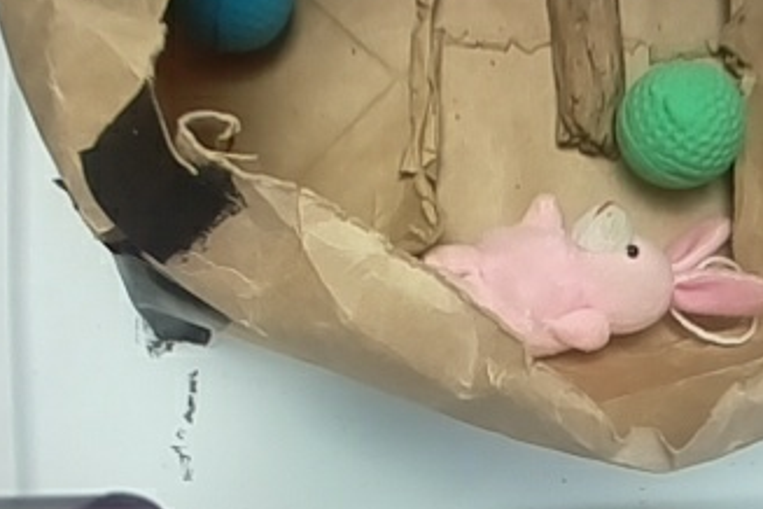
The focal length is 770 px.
the green ball at [680, 124] - width	3.9 cm
distance from camera to the green ball at [680, 124]	22.9 cm
